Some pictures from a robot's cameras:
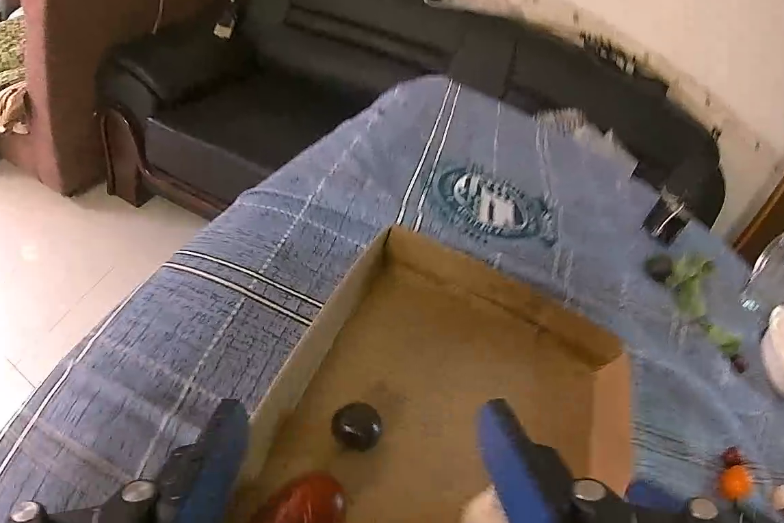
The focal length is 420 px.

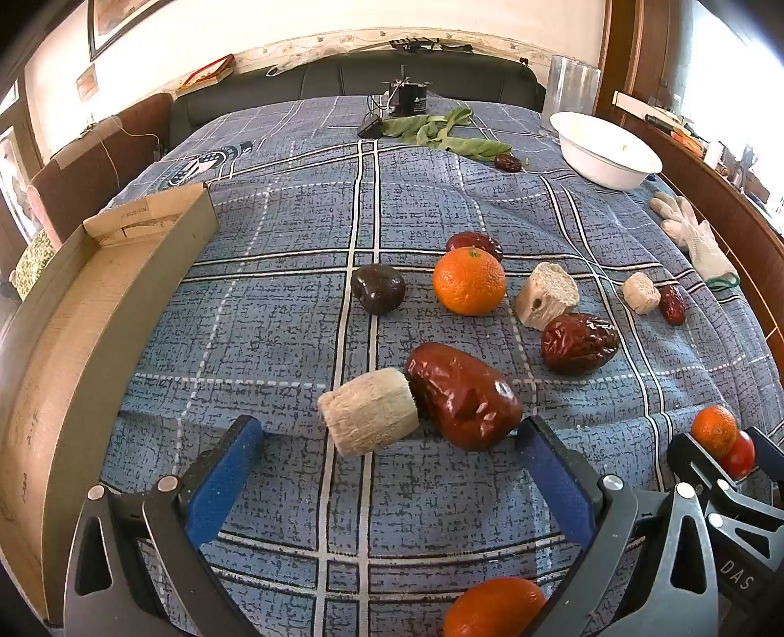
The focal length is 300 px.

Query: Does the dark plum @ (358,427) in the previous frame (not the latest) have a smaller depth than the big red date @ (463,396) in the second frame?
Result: No
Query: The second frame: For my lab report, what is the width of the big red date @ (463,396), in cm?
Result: 2.7 centimetres
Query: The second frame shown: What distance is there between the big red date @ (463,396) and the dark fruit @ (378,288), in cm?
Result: 6.6 centimetres
